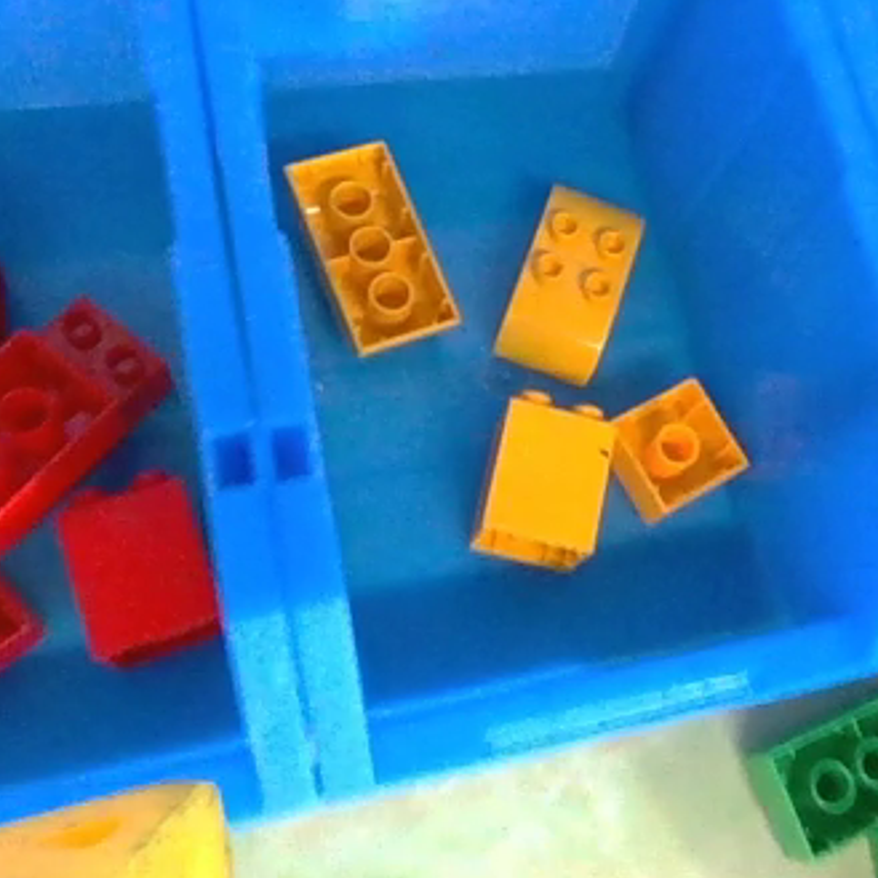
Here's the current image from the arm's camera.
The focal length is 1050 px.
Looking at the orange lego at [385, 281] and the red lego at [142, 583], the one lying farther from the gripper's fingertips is the orange lego.
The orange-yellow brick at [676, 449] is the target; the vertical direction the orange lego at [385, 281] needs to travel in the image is down.
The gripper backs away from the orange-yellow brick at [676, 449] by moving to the left.
